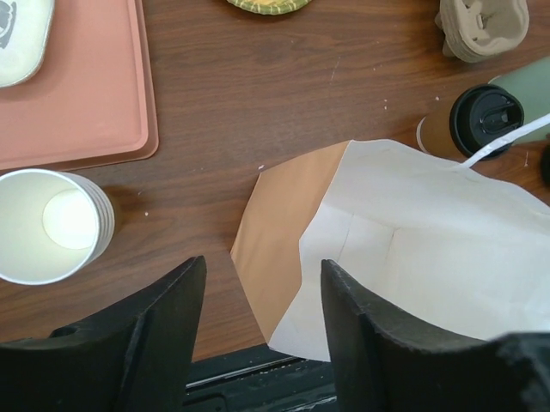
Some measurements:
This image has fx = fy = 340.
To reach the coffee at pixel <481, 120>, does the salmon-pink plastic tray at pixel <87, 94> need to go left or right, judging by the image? Right
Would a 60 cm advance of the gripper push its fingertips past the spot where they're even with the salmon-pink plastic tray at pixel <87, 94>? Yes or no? Yes
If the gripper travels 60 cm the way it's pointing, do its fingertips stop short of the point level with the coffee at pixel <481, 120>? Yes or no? No
